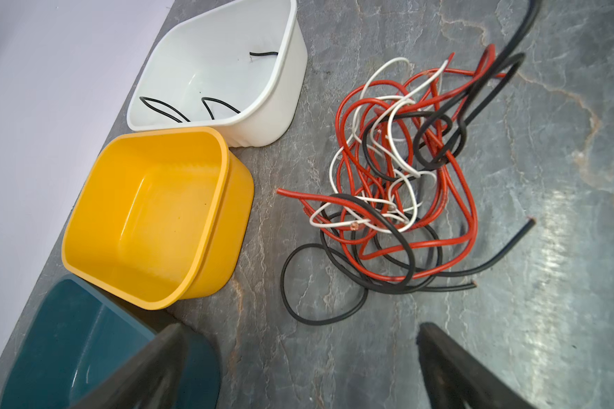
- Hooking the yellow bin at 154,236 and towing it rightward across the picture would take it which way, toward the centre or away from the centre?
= toward the centre
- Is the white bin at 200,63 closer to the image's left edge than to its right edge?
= yes
